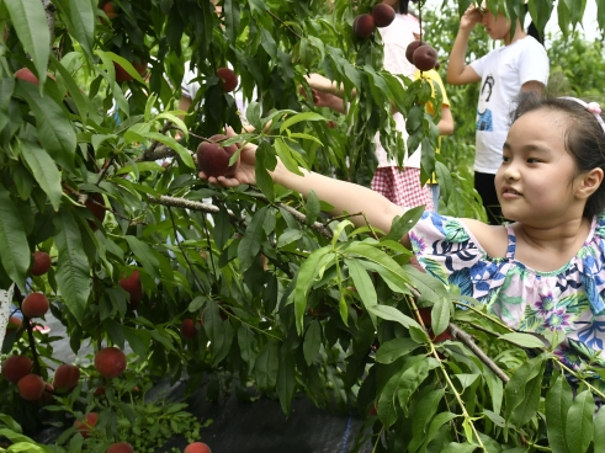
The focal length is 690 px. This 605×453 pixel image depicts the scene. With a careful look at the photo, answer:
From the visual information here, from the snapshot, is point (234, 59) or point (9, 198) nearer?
point (9, 198)

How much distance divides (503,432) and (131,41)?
113cm

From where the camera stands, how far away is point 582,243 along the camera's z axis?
4.71 ft

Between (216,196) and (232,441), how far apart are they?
3.28ft

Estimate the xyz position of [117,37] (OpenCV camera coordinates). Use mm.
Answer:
(-406, -418, 1555)

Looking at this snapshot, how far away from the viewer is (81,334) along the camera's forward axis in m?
1.57

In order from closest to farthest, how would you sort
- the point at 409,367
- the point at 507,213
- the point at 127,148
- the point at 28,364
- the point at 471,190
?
the point at 409,367
the point at 127,148
the point at 507,213
the point at 28,364
the point at 471,190

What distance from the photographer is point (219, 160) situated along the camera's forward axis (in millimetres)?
1229

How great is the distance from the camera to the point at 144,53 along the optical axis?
5.29ft

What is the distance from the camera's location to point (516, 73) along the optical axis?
2831 millimetres

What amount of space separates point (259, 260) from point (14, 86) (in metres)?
0.62

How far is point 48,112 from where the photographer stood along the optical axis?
2.55 ft

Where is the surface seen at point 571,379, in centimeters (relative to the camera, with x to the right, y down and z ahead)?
(56, 32, 140)

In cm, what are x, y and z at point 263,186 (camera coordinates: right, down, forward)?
(-6, -7, 114)

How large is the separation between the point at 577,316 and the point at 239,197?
2.38 ft

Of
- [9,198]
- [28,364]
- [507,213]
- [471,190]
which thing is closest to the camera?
[9,198]

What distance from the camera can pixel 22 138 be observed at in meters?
0.79

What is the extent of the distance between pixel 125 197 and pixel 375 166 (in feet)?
3.43

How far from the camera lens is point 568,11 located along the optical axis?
49.0 inches

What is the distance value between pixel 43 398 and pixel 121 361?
464 mm

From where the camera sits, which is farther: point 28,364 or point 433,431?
point 28,364

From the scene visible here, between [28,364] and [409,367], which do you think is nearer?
[409,367]

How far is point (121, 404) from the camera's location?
169 centimetres
